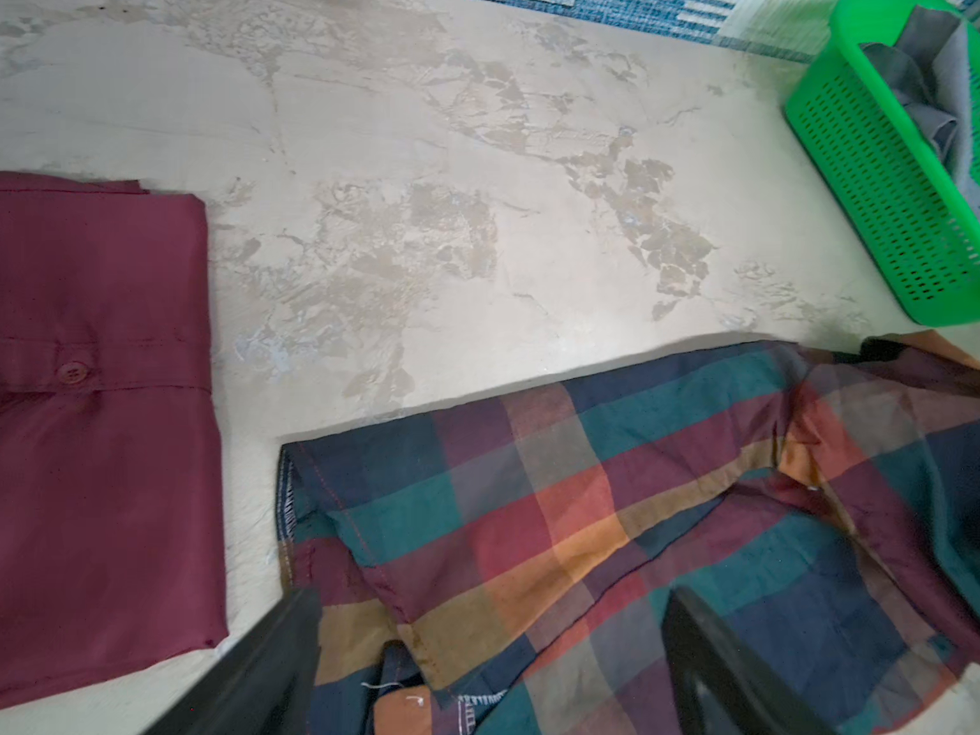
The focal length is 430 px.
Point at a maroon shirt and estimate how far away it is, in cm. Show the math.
Pixel: (54, 446)
Edges: (65, 178), (65, 691)
Span in pixels = 691 - 178 = 513 px
Actual span ~ 25.7 cm
Depth = focal length * actual span / span in pixels = 430 * 25.7 / 513 = 21.5 cm
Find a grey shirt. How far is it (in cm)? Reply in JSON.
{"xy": [956, 129], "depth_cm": 38.5}
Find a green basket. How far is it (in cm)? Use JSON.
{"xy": [883, 194], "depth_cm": 45.2}
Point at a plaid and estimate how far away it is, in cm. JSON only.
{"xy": [598, 526], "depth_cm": 28.6}
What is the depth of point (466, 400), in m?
0.314
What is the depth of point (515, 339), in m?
0.339
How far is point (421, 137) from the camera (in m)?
0.371
